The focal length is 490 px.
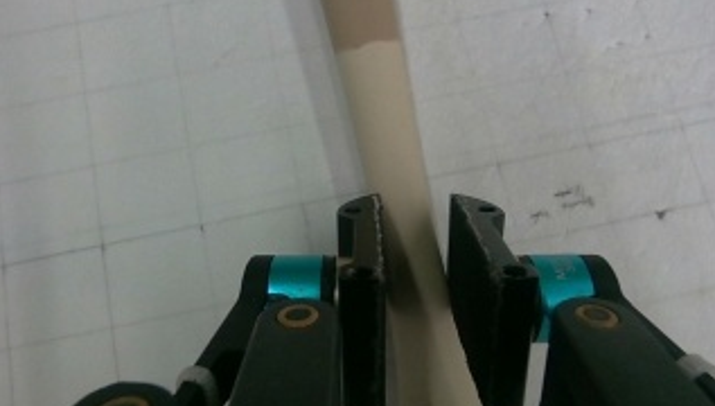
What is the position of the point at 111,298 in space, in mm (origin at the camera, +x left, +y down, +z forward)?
(57, 22, 114)

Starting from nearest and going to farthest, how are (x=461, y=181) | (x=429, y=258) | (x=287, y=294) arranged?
(x=287, y=294)
(x=429, y=258)
(x=461, y=181)

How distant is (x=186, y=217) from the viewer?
117 millimetres

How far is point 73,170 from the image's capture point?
120mm

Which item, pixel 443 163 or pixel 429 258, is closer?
pixel 429 258

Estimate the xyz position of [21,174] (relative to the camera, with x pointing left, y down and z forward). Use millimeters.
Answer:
(82, -7, 120)

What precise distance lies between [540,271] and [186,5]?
0.110 meters

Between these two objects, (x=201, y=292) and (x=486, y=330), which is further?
(x=201, y=292)

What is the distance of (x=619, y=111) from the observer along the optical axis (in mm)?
121

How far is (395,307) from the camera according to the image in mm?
96

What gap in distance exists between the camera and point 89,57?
12.7cm

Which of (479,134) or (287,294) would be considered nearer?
(287,294)

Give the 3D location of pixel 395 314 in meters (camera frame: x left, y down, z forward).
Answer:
(-0.008, 0.022, 0.095)

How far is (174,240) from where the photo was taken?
0.116m

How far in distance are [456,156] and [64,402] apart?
10.7 cm

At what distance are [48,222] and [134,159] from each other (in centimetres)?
2.5

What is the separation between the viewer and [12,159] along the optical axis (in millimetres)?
121

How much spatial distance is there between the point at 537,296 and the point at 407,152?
0.050 metres

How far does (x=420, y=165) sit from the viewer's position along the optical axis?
0.112 metres

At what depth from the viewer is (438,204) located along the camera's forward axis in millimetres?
105

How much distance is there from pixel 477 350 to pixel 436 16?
87 mm

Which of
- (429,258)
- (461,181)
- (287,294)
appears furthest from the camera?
(461,181)

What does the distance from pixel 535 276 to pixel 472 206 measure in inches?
0.92
